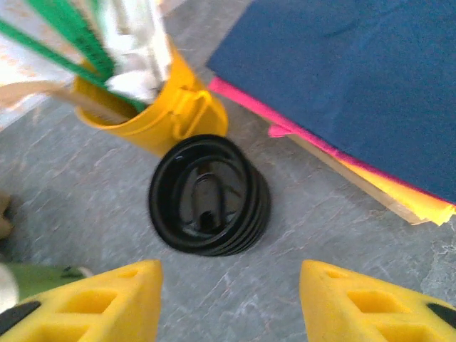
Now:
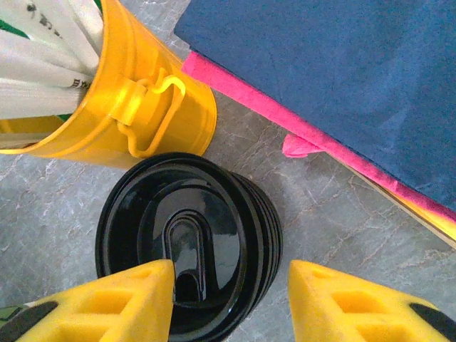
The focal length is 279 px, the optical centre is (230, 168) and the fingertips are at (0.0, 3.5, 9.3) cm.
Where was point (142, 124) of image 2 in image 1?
[183, 118]
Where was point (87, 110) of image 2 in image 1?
[157, 105]
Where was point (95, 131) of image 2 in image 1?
[156, 119]
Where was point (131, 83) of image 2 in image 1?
[180, 92]
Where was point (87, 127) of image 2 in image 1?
[153, 116]
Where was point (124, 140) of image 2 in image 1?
[171, 128]
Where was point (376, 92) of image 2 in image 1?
[322, 98]
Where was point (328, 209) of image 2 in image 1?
[304, 186]
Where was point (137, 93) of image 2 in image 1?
[184, 98]
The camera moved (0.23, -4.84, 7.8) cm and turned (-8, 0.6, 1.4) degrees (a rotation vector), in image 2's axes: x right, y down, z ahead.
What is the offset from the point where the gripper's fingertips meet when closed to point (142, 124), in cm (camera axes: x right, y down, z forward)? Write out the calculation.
Same point in image 1: (183, 118)
Lens distortion: small
Corrected for the turn = (183, 118) rotated by (8, -0.6, -1.4) degrees = (177, 78)
Disparity in y = 78 - 124 = -46 px
Pixels from centre = 78 - 168 = -90 px
Depth = (focal length * move down - pixels from centre * move ahead) / disparity = (279 * (-4.84) - (-90) * 7.8) / (-46) = (-1350.36 - (-702)) / (-46) = -648.36 / (-46) = 14.1 cm
Right of the camera = (x - centre x) * depth / focal length = (142 - 230) * 14.1 / 279 = -4.4 cm
Down from the camera = (y - centre y) * depth / focal length = (124 - 168) * 14.1 / 279 = -2.2 cm
Offset = (right, down, depth) - fingertips = (-4.4, -2.2, 14.1) - (0.0, 3.5, 9.3) = (-4.4, -5.7, 4.8) cm
Between the fingers? no
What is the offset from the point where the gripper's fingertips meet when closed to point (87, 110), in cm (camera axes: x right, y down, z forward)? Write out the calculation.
Same point in image 1: (157, 105)
Lens distortion: small
Corrected for the turn = (157, 105) rotated by (8, -0.6, -1.4) degrees = (149, 64)
Disparity in x = 149 - 87 = 62 px
Pixels from centre = 149 - 230 = -81 px
Depth = (focal length * move right - pixels from centre * move ahead) / disparity = (279 * 0.23 - (-81) * 7.8) / 62 = (64.17 - (-631.8)) / 62 = 695.97 / 62 = 11.2 cm
Right of the camera = (x - centre x) * depth / focal length = (87 - 230) * 11.2 / 279 = -5.7 cm
Down from the camera = (y - centre y) * depth / focal length = (110 - 168) * 11.2 / 279 = -2.3 cm
Offset = (right, down, depth) - fingertips = (-5.7, -2.3, 11.2) - (0.0, 3.5, 9.3) = (-5.7, -5.8, 1.9) cm
Between the fingers? no
